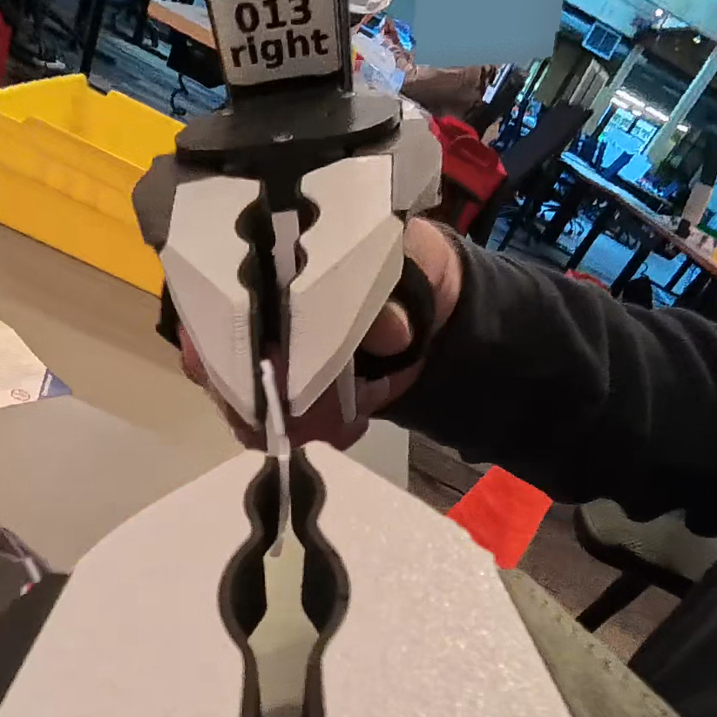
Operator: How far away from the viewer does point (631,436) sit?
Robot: approximately 36.7 centimeters
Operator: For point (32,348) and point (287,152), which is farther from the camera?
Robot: point (32,348)
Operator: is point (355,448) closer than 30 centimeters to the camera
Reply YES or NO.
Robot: NO
